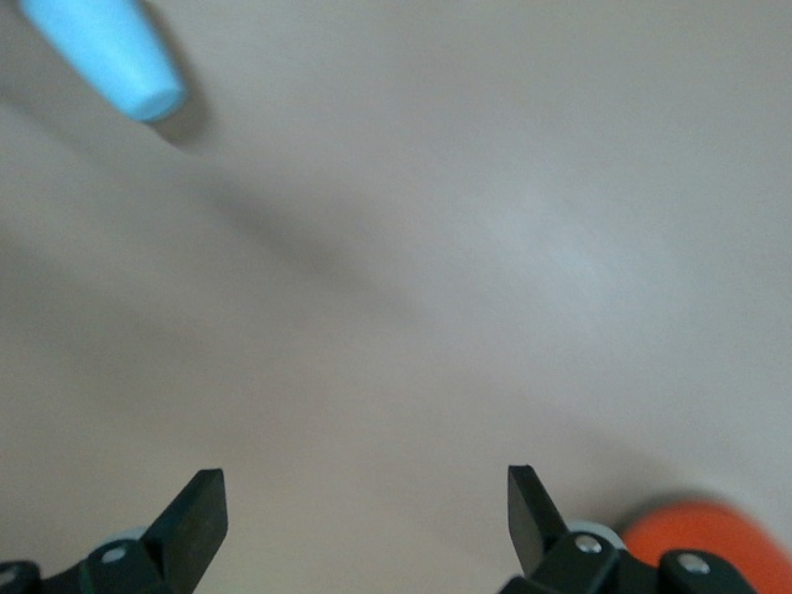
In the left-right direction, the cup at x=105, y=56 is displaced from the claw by 20.6 cm to the left.
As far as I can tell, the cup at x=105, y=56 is 35.4 cm from the camera.
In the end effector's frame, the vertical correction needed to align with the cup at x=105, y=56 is 21.8 cm up.
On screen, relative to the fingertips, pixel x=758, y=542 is lower.
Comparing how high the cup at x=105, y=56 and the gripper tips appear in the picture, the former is higher.
